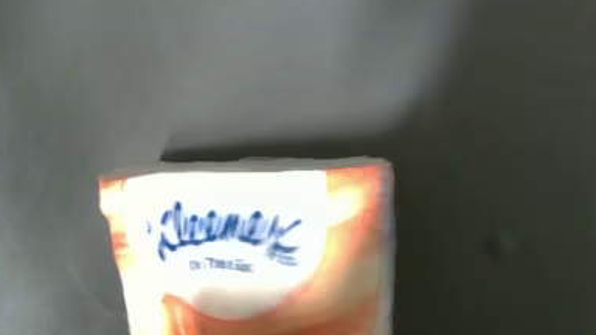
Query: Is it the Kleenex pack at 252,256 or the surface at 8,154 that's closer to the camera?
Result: The Kleenex pack at 252,256.
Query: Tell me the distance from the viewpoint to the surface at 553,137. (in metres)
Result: About 0.124 metres.
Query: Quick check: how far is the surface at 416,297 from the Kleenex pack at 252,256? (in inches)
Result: About 2.3 inches.
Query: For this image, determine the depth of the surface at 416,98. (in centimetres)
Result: About 12.0 centimetres.
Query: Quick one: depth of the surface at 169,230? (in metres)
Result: About 0.077 metres.
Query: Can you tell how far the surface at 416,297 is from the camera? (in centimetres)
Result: About 11.9 centimetres.
